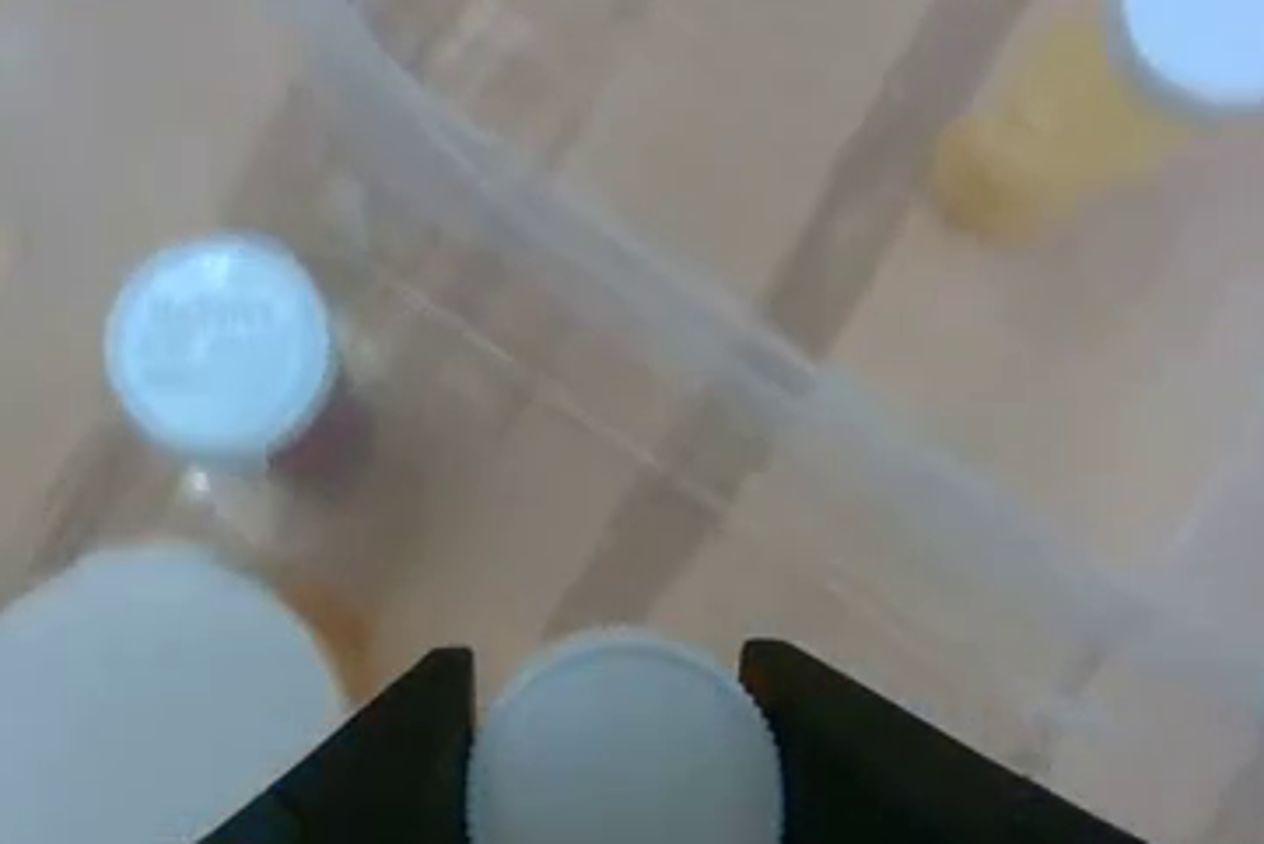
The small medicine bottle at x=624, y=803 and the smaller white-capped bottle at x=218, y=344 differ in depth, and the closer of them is the small medicine bottle.
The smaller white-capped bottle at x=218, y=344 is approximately 2.7 cm in width.
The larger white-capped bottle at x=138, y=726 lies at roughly 12.4 cm from the camera.
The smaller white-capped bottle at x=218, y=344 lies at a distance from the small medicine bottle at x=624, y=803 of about 7.2 cm.
